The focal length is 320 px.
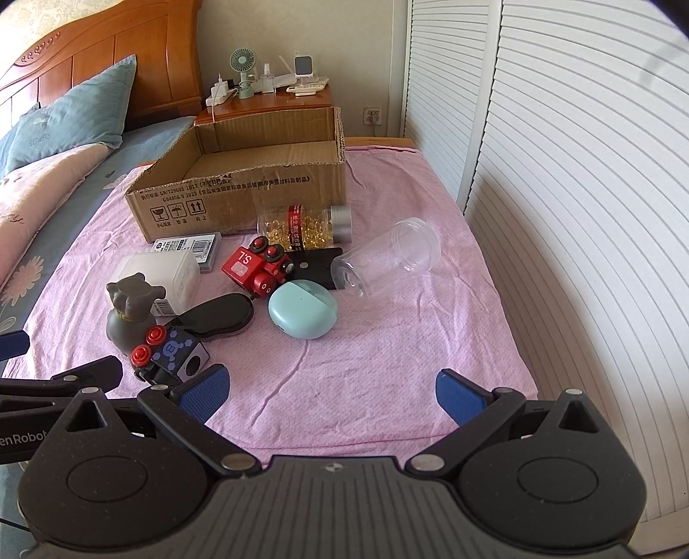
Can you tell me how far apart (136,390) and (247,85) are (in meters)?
1.199

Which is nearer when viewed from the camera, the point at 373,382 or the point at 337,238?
the point at 373,382

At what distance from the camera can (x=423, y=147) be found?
109.9cm

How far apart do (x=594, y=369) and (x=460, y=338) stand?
27.7 centimetres

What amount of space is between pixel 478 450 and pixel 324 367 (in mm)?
188

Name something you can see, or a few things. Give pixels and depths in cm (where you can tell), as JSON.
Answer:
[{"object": "capsule bottle", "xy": [302, 226], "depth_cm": 30.5}, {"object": "red toy engine", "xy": [256, 267], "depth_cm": 27.5}, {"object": "pink blanket", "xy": [388, 353], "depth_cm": 25.0}, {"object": "clear empty jar", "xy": [388, 262]}, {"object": "mint case", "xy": [304, 310], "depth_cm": 25.5}]

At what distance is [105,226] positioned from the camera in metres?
0.400

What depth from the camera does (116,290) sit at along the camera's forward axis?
0.210m

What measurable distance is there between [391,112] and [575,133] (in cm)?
116.2

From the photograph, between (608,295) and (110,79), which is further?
(110,79)

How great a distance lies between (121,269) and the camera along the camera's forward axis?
27.0 cm

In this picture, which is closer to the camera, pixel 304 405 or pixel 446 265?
pixel 304 405

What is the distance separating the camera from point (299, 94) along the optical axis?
1010 millimetres

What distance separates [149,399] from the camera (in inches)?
3.02

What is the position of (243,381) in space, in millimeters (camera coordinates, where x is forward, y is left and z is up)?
(235, 69, -67)

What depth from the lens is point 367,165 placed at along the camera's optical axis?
1.524 ft

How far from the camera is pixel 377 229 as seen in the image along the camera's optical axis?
14.00 inches

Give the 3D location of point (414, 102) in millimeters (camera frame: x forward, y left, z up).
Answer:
(1097, -331, 780)
